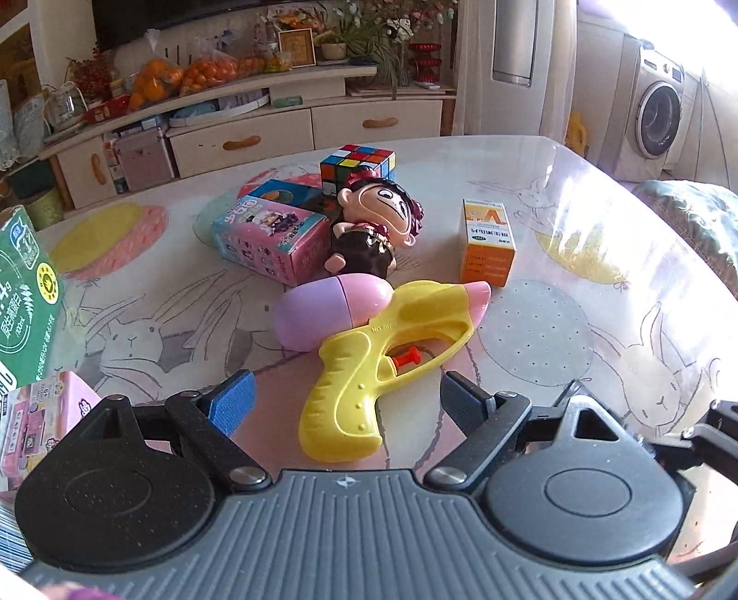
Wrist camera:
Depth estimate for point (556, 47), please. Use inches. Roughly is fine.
36
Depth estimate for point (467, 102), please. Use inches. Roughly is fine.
47
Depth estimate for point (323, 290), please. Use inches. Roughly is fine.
7
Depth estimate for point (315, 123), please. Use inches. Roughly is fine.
45
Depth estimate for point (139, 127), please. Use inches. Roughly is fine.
38
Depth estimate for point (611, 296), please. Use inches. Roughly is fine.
8
